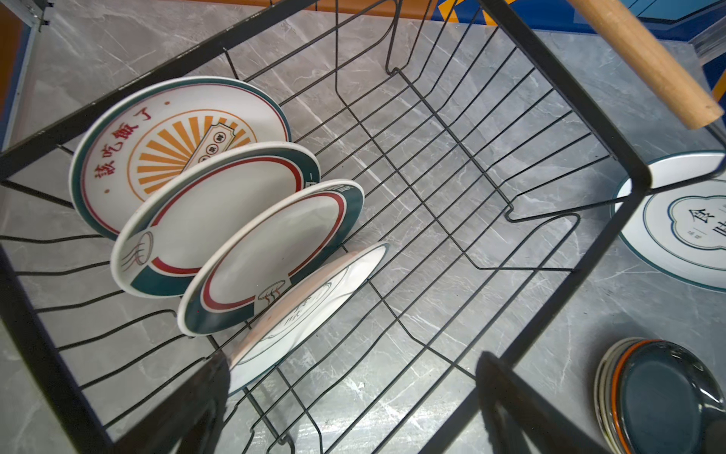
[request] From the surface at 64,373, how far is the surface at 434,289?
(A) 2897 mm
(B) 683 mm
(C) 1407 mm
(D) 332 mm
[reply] D
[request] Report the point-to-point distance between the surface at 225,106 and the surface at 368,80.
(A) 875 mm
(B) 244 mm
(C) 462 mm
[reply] B
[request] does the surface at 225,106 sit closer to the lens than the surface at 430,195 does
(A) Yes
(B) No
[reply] A
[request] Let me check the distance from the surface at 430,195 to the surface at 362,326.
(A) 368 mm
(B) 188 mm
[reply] B
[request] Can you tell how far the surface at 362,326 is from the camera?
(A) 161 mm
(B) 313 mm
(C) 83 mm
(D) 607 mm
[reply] B
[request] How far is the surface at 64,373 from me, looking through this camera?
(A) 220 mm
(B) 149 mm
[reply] B
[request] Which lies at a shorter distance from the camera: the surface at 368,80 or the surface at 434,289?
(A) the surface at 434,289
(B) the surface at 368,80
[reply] A
